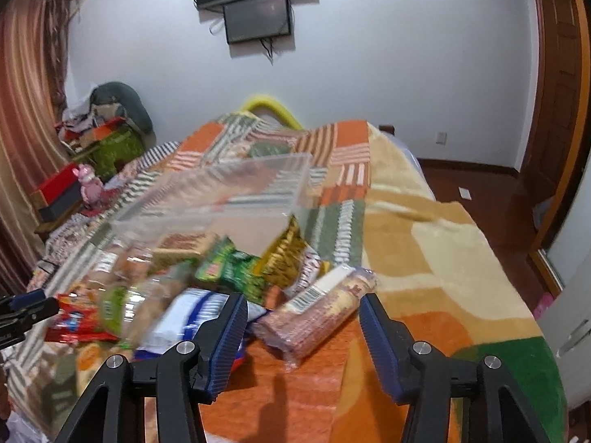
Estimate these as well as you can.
will need to grip the biscuit roll, how wide is it
[cm]

Somewhere near 4 centimetres.

From this vantage point, how far off is the biscuit roll in cm?

19 centimetres or so.

